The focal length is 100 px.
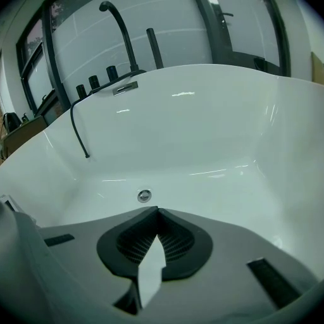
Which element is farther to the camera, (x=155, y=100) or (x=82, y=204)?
(x=82, y=204)

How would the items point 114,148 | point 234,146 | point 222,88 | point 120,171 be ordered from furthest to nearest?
point 120,171 → point 114,148 → point 234,146 → point 222,88

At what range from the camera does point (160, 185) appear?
403 mm

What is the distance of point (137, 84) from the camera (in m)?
0.264

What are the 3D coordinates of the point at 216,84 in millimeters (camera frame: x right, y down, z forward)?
(175, -251, 234)

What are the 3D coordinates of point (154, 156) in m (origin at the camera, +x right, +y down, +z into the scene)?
(-0.030, -0.025, 0.388)

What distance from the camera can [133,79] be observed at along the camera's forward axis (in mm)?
255

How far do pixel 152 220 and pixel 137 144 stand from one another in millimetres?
324

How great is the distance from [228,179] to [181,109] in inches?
13.01

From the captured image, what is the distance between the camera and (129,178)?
0.447m

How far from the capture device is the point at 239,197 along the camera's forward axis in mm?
290

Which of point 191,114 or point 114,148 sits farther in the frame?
point 114,148

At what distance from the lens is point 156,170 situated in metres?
0.419

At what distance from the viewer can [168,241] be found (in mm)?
81

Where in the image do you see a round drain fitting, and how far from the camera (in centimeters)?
(143,195), 38.8 centimeters

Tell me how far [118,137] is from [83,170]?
349 millimetres

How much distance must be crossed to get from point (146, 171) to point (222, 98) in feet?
1.360

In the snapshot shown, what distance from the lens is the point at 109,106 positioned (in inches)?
11.98
